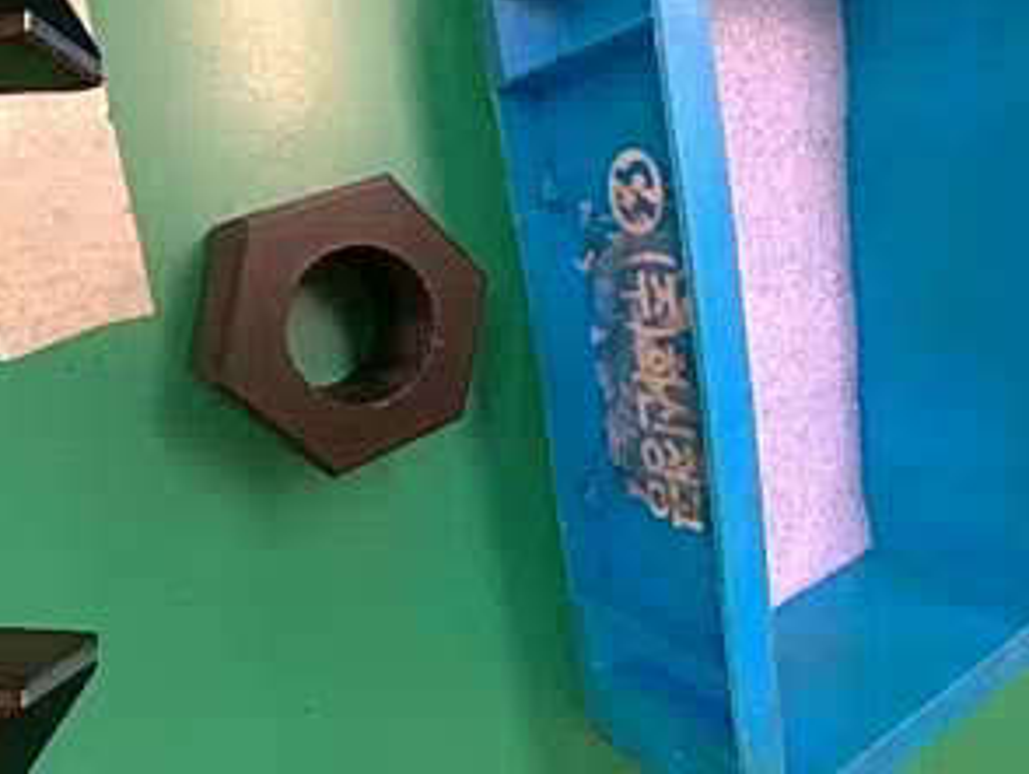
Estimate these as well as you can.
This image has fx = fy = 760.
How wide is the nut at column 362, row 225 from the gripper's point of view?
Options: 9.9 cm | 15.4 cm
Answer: 9.9 cm
